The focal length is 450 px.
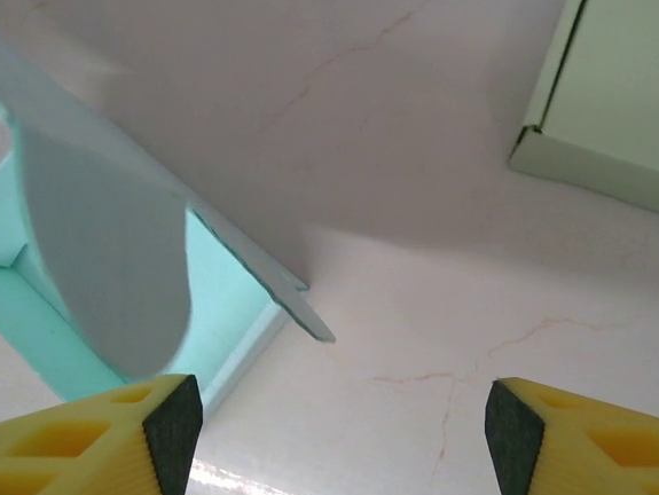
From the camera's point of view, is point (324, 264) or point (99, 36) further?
point (99, 36)

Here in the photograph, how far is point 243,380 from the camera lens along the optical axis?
0.741 feet

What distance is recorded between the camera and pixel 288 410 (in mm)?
220

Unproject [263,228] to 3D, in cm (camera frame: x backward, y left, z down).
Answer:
(-23.2, 3.4, -1.0)

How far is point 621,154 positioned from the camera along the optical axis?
0.535ft

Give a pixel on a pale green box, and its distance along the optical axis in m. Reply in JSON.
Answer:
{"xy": [632, 65], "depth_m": 0.165}

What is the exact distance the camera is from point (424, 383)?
20.9 cm

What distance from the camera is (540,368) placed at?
200mm

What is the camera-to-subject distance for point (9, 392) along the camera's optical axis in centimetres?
25.2

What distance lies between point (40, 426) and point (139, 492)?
0.060 ft

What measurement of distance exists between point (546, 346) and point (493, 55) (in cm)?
14.1

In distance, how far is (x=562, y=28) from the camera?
0.567ft

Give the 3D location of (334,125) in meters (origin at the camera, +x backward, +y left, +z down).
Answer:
(-0.231, -0.002, -0.063)

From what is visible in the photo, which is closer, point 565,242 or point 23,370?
point 565,242

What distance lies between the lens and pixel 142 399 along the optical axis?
0.265ft

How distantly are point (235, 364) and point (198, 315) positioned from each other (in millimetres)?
36

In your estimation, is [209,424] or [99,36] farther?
[99,36]

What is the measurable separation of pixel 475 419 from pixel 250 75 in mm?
207
